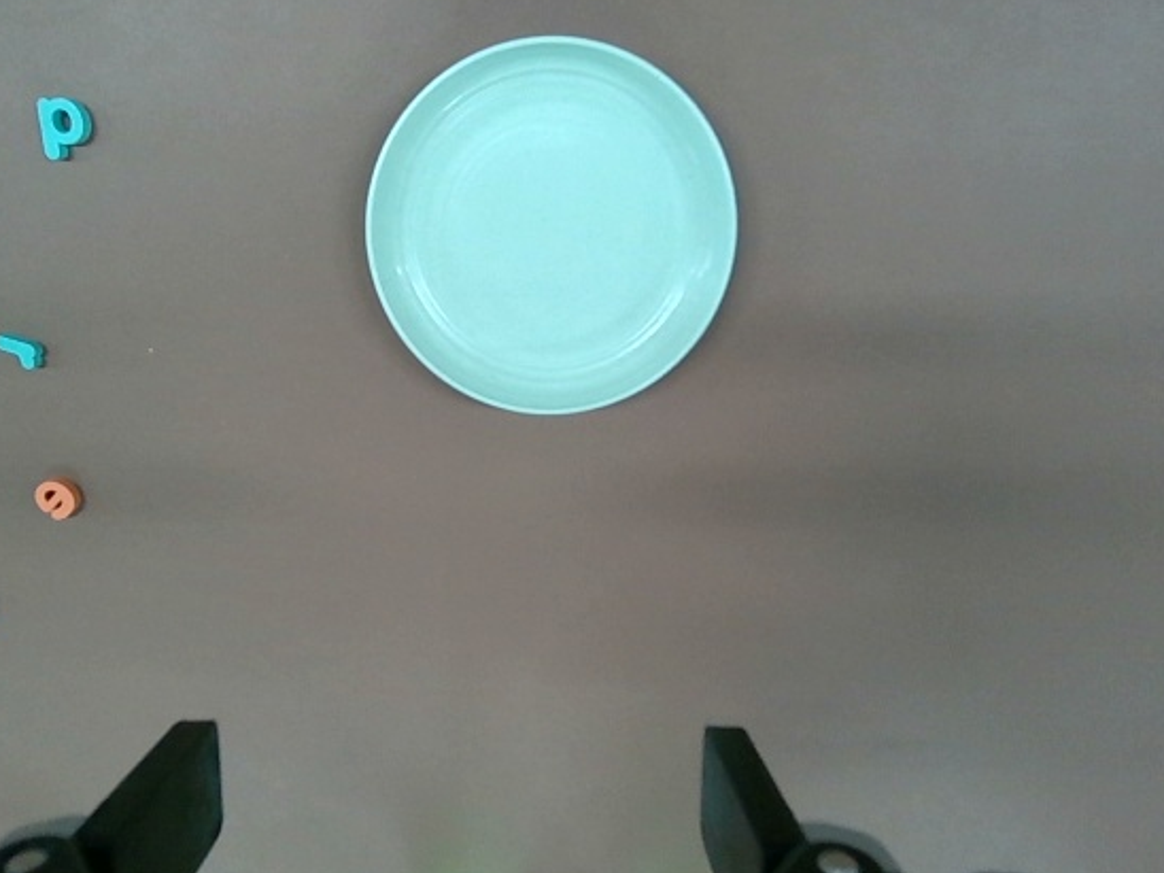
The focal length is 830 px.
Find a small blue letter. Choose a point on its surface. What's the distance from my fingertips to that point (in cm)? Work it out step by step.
Where the fingertips would meet: at (469, 744), depth ≈ 16.4 cm
Small blue letter: at (66, 124), depth ≈ 45.3 cm
Ahead = object depth - fingertip depth = 45.3 - 16.4 = 28.9 cm
Right of the fingertips ≈ -24.3 cm
Down from the fingertips ≈ -23.8 cm
Total distance = √(ahead² + right² + down²) = √(28.9² + (-24.3)² + (-23.8)²) = 44.6 cm
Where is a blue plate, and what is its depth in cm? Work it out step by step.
Position in the image: (553, 196)
Edges: (551, 37), (551, 413)
Span in pixels = 413 - 37 = 376 px
True span ≈ 19.8 cm
Depth = focal length × true span / span in pixels = 830 × 19.8 / 376 = 43.7 cm
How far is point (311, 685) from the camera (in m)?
0.58
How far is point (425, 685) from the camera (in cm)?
57.5
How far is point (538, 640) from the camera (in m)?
0.56
